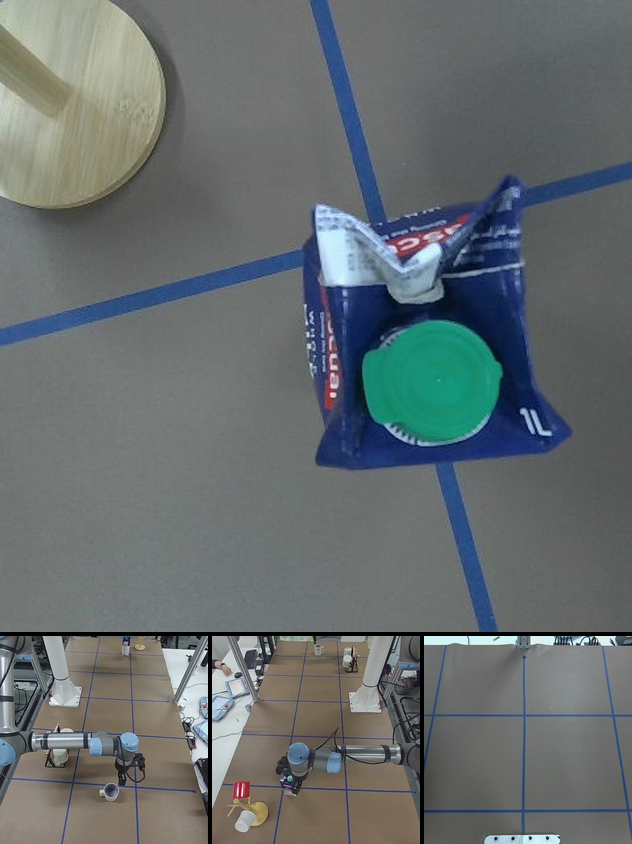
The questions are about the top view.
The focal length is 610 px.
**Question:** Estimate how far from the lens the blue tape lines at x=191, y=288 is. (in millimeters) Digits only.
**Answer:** 358

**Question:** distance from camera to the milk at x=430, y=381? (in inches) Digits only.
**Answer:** 5.9

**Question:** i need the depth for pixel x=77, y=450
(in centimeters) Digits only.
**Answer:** 35.8

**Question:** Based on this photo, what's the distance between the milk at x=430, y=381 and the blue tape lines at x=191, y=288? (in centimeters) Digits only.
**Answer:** 23.2

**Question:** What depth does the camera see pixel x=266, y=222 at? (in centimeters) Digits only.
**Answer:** 35.6

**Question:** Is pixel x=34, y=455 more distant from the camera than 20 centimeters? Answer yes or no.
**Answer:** yes

